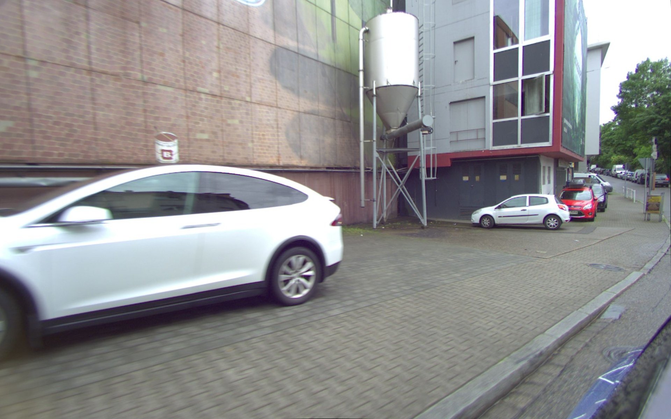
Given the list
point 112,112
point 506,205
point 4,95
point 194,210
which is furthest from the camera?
point 506,205

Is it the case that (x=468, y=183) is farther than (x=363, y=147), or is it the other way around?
(x=468, y=183)

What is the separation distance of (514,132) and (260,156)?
39.4 ft

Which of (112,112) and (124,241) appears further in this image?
(112,112)

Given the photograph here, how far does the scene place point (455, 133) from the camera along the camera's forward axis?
1850 centimetres

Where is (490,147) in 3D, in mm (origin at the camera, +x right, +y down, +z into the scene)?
(7938, -2769, 17214)

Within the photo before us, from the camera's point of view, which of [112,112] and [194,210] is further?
[112,112]

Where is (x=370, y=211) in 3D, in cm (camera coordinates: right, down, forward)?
(211, 32, 1868)

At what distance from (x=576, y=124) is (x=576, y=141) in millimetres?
900

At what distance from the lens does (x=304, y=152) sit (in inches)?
591

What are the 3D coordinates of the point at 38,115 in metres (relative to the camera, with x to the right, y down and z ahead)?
(-6.79, -2.01, 8.06)

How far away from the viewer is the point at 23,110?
785cm

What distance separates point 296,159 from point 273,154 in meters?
1.32

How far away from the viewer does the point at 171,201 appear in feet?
11.2

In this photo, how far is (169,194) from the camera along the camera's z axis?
11.1ft

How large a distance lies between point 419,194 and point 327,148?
24.6 feet

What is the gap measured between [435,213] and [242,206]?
17.9 m

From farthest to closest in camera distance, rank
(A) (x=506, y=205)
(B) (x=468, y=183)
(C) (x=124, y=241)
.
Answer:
(B) (x=468, y=183) → (A) (x=506, y=205) → (C) (x=124, y=241)

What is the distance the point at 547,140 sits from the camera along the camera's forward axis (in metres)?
15.7

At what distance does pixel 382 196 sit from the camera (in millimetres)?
19654

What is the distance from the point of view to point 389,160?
20787mm

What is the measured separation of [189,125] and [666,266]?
12794 mm

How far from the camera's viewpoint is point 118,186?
320 centimetres
